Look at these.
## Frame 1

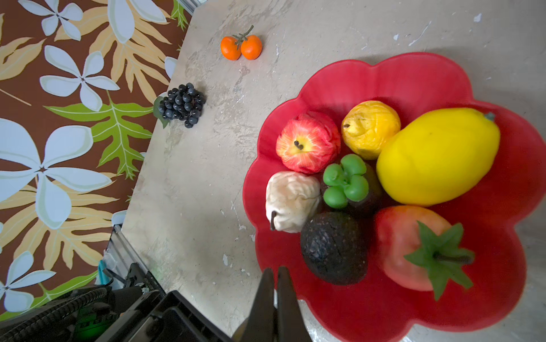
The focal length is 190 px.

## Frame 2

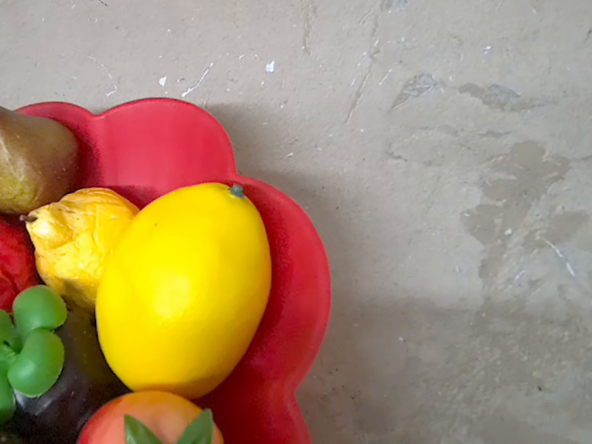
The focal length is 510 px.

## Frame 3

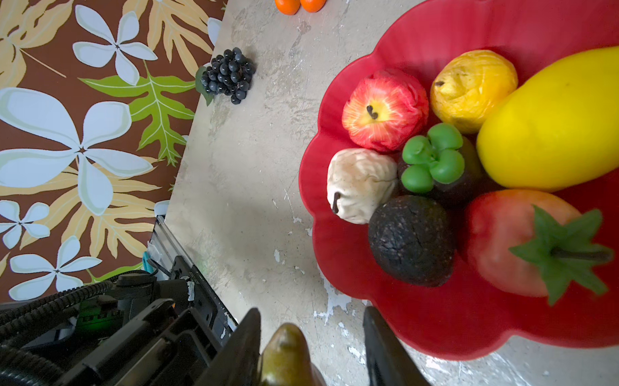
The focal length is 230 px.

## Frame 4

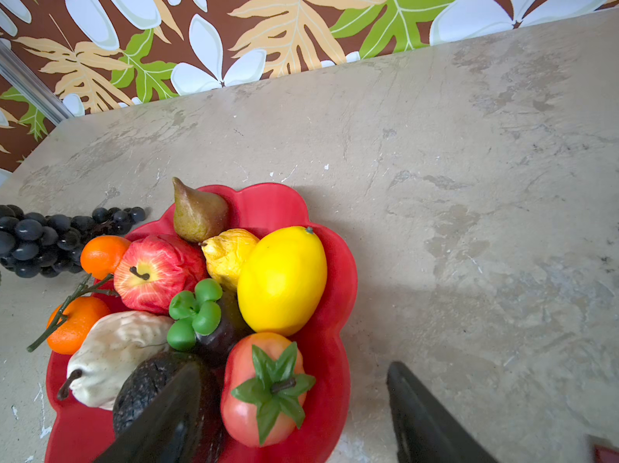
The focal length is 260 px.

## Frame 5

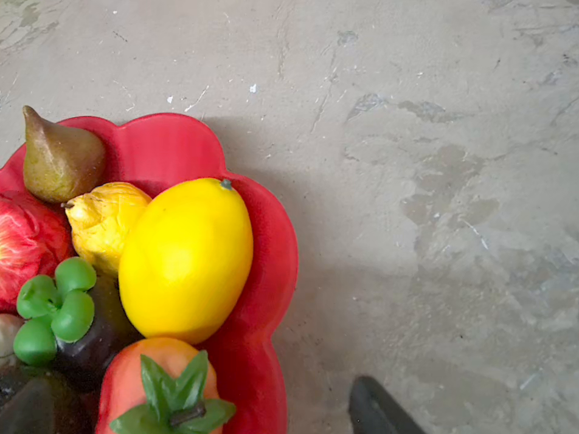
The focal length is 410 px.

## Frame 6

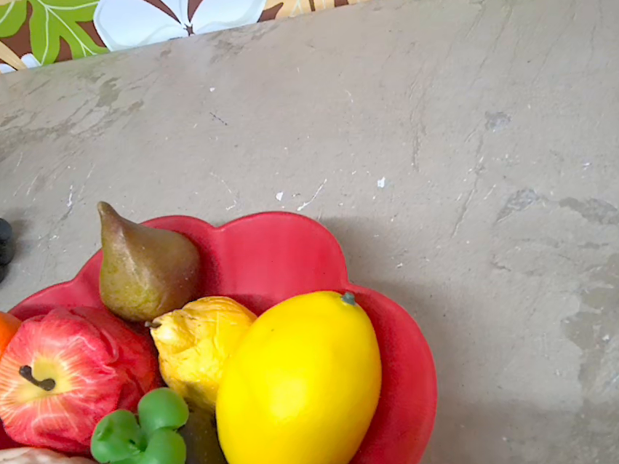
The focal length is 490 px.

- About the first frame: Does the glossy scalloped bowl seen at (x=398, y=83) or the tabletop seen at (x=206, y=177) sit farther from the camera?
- the tabletop
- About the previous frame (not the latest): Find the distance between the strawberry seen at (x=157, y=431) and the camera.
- 6.1 inches
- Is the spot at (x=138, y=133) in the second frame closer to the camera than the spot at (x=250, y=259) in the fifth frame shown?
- no
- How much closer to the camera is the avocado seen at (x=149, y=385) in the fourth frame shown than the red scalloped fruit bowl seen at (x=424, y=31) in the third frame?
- 2.3 inches
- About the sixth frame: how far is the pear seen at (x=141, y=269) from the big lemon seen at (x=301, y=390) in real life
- 4.2 inches
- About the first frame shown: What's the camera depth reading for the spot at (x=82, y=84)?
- 19.6 inches
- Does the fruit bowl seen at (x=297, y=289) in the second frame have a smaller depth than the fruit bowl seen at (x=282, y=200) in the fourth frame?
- yes
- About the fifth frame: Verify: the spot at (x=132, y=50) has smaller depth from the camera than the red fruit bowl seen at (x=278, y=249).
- no
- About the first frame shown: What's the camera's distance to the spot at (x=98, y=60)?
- 20.2 inches
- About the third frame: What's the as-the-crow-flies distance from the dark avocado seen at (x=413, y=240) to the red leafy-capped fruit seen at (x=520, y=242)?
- 2.1 inches
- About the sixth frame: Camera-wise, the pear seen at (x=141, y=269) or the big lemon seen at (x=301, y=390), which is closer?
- the big lemon
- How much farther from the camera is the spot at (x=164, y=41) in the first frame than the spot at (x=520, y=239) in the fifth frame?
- 14.9 inches
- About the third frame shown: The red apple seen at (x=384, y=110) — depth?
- 7.2 inches
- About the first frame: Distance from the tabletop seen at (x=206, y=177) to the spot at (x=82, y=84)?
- 17.2 inches
